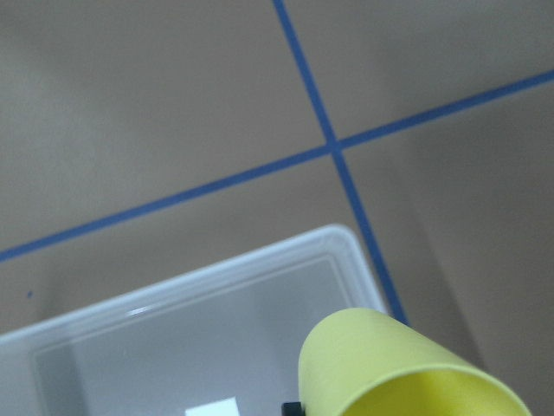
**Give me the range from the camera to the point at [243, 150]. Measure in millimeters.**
Around 392mm.

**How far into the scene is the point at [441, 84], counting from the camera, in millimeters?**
It's about 382mm away.

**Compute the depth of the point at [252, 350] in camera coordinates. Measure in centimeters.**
It's about 35.6cm away.

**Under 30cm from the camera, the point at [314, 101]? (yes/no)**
No

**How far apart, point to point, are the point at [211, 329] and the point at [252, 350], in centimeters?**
Roughly 4.1cm in a straight line.

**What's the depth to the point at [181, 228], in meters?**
Depth: 0.384m.

